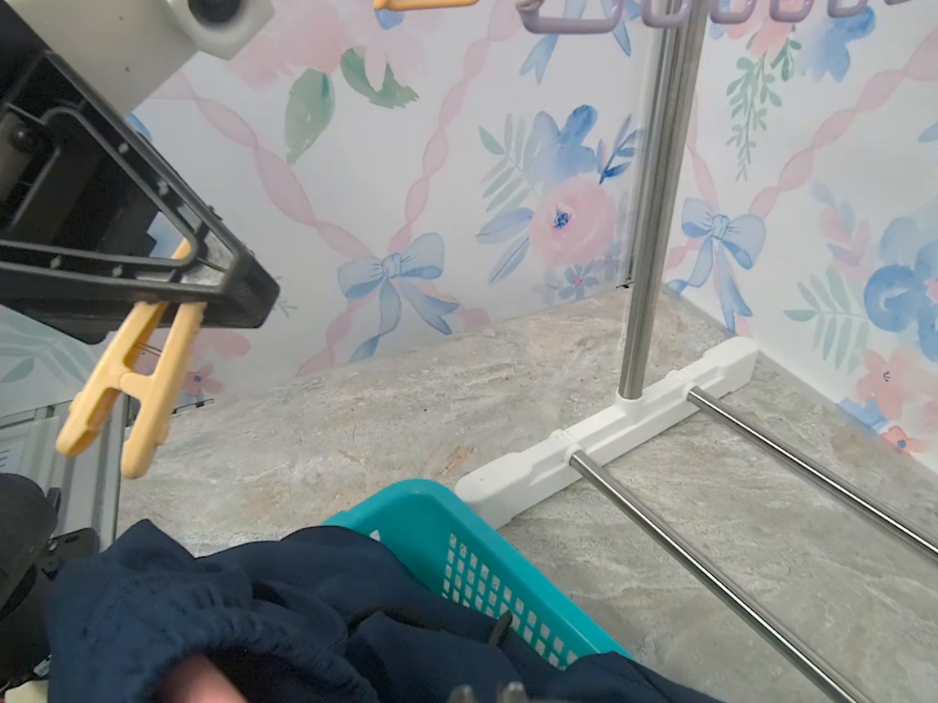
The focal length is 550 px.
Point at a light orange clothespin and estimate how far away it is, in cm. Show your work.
Location: (113, 379)
Edge pixels: (97, 363), (178, 398)
Apparent span = √((178 - 97)² + (398 - 363)²) = 88 px
Physical span ≈ 2.4 cm
Distance = focal length · physical span / apparent span = 550 · 2.4 / 88 = 15.0 cm
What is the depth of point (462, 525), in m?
0.356
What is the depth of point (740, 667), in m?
0.391
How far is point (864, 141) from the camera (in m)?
0.535
